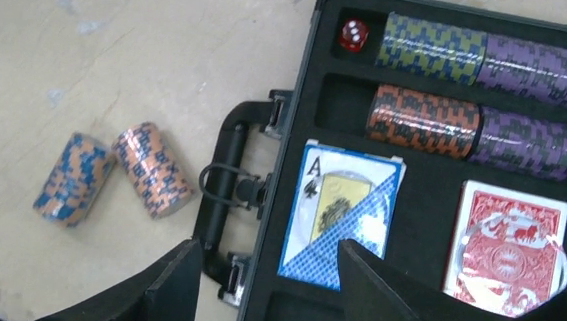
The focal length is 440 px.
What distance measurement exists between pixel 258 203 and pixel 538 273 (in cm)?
18.4

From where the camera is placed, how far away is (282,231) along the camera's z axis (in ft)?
0.987

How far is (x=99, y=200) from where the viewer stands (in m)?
0.372

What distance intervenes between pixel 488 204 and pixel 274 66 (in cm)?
19.5

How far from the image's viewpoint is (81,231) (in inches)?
14.63

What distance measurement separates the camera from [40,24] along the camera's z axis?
1.280 ft

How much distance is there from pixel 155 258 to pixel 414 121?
234 mm

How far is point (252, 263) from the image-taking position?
0.989 ft

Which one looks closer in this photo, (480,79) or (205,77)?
(480,79)

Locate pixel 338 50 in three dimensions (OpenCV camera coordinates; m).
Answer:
(0.041, -0.083, 0.322)

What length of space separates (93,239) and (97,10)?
0.205m

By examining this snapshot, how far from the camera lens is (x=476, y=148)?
0.924ft

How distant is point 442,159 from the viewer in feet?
0.969

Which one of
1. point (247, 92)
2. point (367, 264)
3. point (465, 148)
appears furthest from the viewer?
point (247, 92)

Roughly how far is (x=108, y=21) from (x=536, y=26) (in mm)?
348

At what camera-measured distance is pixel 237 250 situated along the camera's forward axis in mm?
356

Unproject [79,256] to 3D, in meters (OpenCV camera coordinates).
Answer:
(-0.174, 0.082, 0.370)

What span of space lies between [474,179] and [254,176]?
0.507 feet

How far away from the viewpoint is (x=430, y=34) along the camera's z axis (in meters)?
0.288

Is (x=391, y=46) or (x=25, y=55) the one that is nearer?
(x=391, y=46)

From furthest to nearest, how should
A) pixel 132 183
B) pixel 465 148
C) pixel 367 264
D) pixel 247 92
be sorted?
pixel 247 92 → pixel 132 183 → pixel 465 148 → pixel 367 264

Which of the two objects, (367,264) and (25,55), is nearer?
(367,264)

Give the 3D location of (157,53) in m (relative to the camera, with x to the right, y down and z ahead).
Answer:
(-0.112, -0.095, 0.377)
